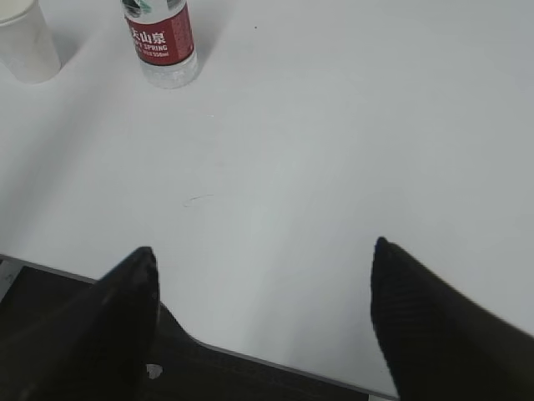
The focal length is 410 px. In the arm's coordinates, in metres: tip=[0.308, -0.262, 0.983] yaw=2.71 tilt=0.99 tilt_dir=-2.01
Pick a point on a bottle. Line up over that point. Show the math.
Bottle: pixel (162, 41)
Spot straight below the gripper: (259, 376)
Offset right in the image ≈ -0.095 m
Offset up in the image ≈ 0.303 m
Image right, in the arm's axes = (cos(yaw), sin(yaw)) = (cos(2.71), sin(2.71)) = (-0.908, 0.418)
Image up, in the arm's axes = (-sin(yaw), cos(yaw)) = (-0.418, -0.908)
Move = offset right * image right + offset up * image up = -0.095 * (-0.908, 0.418) + 0.303 * (-0.418, -0.908) = (-0.040, -0.315) m
Goal = tip + move = (0.308, -0.262) + (-0.040, -0.315) = (0.268, -0.577) m
Distance to move = sqrt((-0.040)^2 + (-0.315)^2) = 0.318 m
Lined up already (within 0.02 m)? 0.318 >= 0.02, so no
